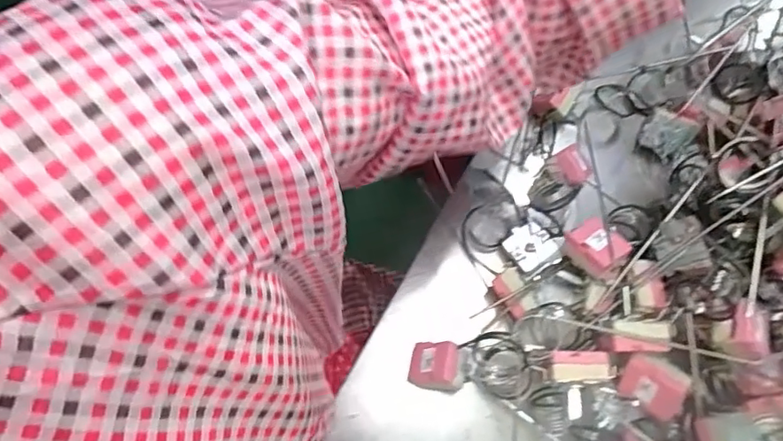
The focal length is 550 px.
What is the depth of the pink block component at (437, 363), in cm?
46.8
